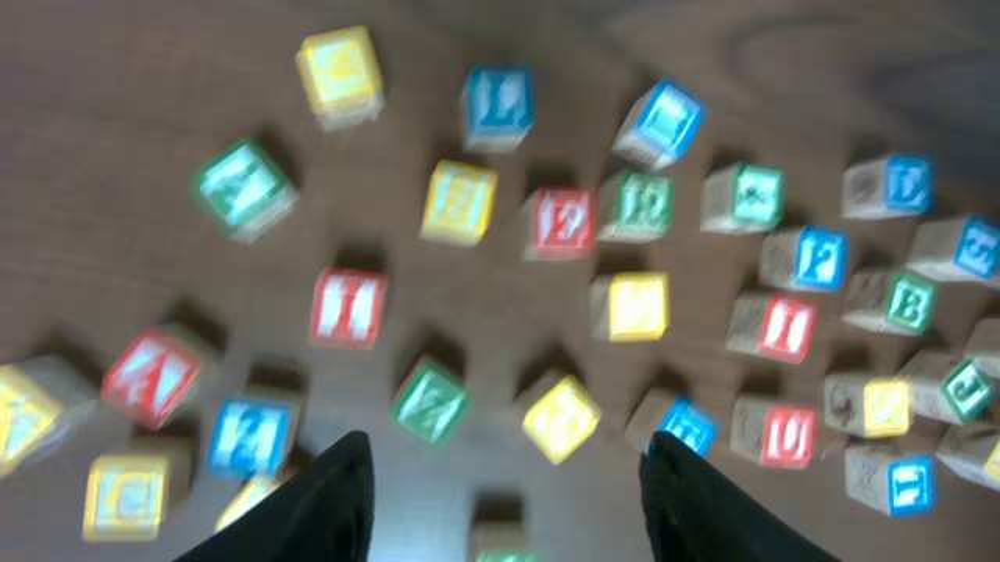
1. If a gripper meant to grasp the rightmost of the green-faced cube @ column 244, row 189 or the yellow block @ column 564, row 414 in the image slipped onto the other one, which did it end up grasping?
the green-faced cube
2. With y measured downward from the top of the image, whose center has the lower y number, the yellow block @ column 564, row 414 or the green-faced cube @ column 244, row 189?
the green-faced cube
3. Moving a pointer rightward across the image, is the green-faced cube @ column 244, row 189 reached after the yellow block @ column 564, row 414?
no
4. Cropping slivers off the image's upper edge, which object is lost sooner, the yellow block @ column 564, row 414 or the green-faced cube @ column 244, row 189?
the green-faced cube
